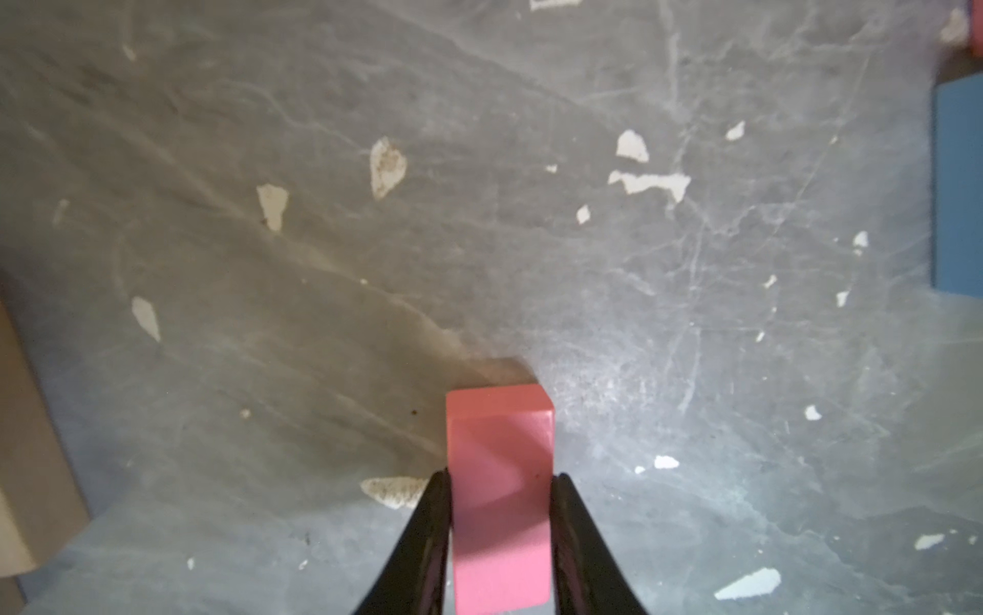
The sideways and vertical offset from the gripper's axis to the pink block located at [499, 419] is 0.1 inches to the right and 0.9 inches up.
